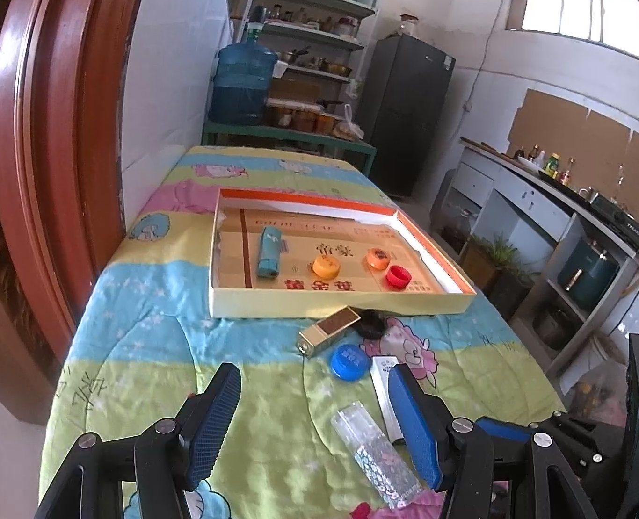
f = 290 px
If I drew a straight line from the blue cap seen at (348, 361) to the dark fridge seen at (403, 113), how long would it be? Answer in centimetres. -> 236.8 cm
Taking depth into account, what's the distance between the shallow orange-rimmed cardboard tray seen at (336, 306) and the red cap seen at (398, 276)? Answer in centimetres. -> 12.8 cm
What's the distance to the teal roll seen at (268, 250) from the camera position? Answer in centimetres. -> 30.8 cm
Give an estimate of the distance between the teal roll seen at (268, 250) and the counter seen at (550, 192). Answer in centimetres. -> 126.1 cm
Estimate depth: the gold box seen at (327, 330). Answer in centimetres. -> 23.1 cm
